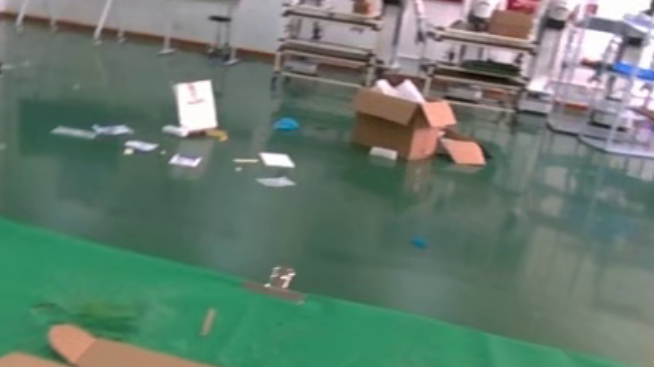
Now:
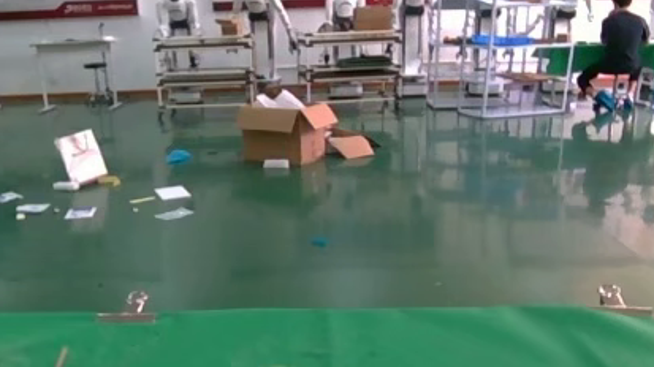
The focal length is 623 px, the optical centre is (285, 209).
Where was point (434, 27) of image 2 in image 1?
[573, 46]
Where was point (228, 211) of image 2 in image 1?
[327, 190]
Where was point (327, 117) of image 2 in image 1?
[445, 117]
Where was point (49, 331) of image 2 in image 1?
[195, 287]
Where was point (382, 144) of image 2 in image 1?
[493, 156]
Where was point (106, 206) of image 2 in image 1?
[209, 159]
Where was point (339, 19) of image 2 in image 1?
[474, 19]
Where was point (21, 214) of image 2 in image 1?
[129, 149]
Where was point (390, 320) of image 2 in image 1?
[557, 363]
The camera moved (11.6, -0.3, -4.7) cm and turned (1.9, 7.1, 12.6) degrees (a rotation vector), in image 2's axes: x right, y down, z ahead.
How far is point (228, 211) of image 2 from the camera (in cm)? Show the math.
Same point in image 1: (327, 190)
Lens distortion: small
Without the rotation = (327, 190) rotated by (-1.9, -7.1, -12.6) degrees = (247, 210)
Shift in x = 247 - 228 = 19 px
Pixels from centre = 247 - 285 = -38 px
Depth = (focal length * move right - pixels from centre * move ahead) / shift = (623 * 11.6 - (-38) * (-4.7)) / 19 = (7226.8 - 178.6) / 19 = 7048.2 / 19 = 371.0 cm
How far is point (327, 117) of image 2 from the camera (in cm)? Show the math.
Same point in image 1: (445, 117)
Lens distortion: small
Without the rotation = (445, 117) rotated by (-1.9, -7.1, -12.6) degrees = (344, 116)
Shift in x = 344 - 327 = 17 px
Pixels from centre = 344 - 285 = 59 px
Depth = (focal length * move right - pixels from centre * move ahead) / shift = (623 * 11.6 - 59 * (-4.7)) / 17 = (7226.8 - (-277.3)) / 17 = 7504.1 / 17 = 441.4 cm
